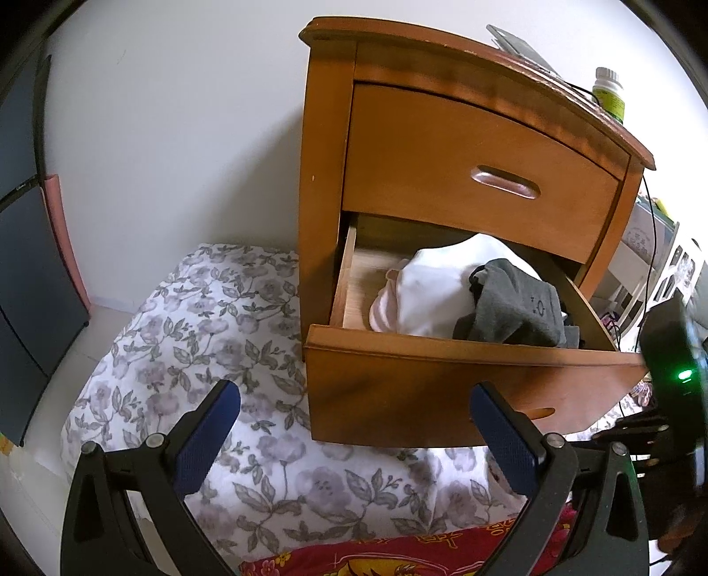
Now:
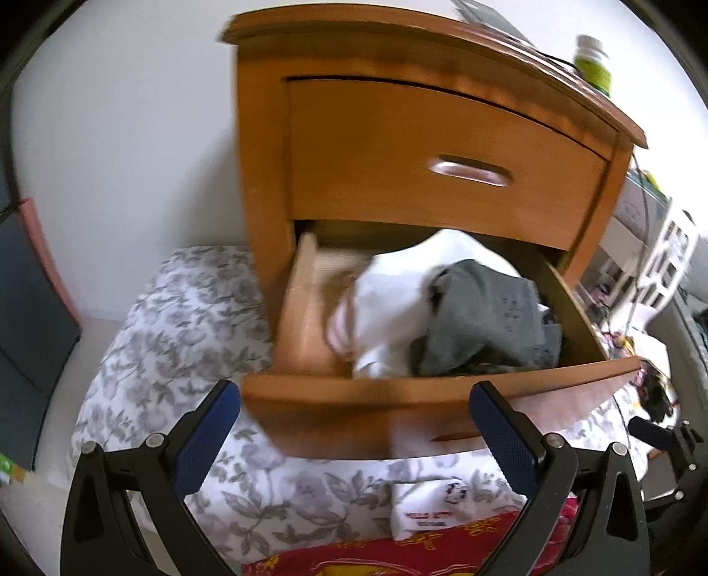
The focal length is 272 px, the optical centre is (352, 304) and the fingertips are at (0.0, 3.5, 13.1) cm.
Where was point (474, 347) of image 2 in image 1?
[513, 327]
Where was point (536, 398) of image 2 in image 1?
[567, 374]
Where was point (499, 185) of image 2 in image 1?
[529, 198]
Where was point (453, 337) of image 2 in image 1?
[495, 317]
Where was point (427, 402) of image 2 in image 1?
[480, 362]
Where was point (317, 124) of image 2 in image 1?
[376, 126]
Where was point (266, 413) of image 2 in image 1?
[319, 373]
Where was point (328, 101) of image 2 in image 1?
[387, 106]
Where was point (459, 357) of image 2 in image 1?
[500, 336]
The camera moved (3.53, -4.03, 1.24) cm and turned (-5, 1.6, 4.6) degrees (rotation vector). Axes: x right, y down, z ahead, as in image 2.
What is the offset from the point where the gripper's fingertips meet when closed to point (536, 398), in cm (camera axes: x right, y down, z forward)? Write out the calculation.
Match in image 1: (567, 374)
Lens distortion: too large to triangulate
Estimated depth: about 15.6 cm
Right of the camera: about 13.3 cm
Down from the camera: about 6.8 cm
From the fingertips = (right, down, depth) - fingertips = (13.3, 6.8, 15.6) - (0.0, 3.5, 13.1) = (13.3, 3.3, 2.5) cm
Would the fingertips close on that exact spot? no
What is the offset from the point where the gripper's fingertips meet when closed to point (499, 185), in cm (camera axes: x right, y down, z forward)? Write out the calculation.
Match in image 1: (529, 198)
Lens distortion: too large to triangulate
Estimated depth: about 24.3 cm
Right of the camera: about 15.9 cm
Down from the camera: about -12.8 cm
From the fingertips = (right, down, depth) - fingertips = (15.9, -12.8, 24.3) - (0.0, 3.5, 13.1) = (15.9, -16.3, 11.2) cm
Would the fingertips close on that exact spot? no
